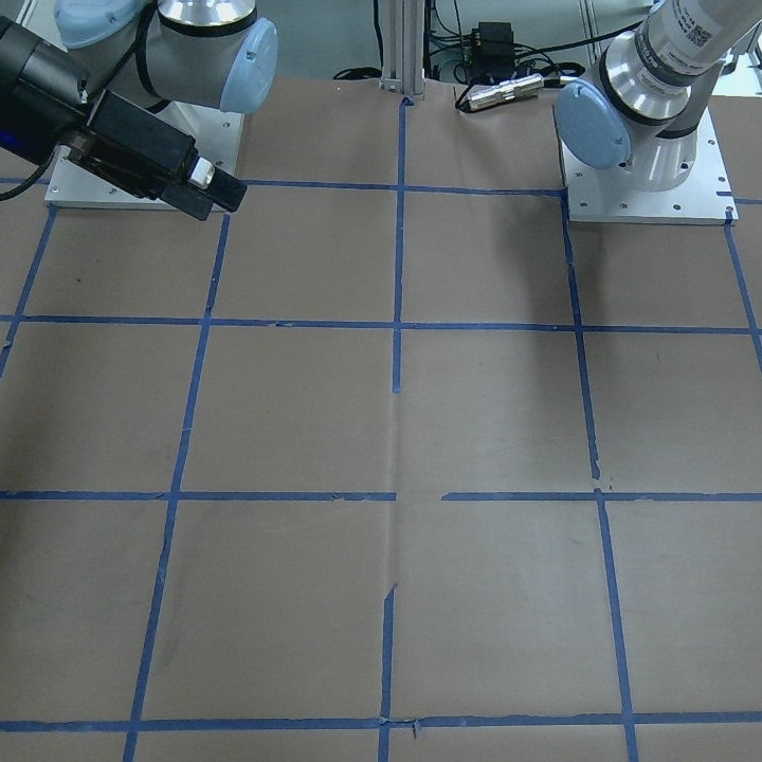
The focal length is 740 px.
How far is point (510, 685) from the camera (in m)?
0.758
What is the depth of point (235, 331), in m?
0.954
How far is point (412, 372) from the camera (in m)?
0.938
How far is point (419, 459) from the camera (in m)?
0.875
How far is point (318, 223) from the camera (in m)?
1.046
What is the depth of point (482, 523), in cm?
83.9
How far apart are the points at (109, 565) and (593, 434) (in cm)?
57.1
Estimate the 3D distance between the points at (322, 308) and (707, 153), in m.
0.643
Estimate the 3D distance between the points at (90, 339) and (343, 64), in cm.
159.5
